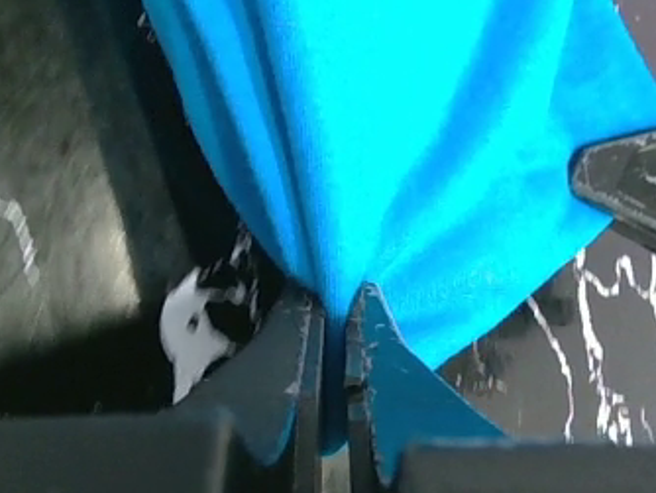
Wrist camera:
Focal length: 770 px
Less than 0.4 m between the lens and the spot at [456, 325]?

yes

depth of the spot at [397, 262]
Give it in m.

Roughly 0.160 m from the viewpoint.

Is the spot at [118, 30] farther from the camera than the spot at [613, 165]?

no

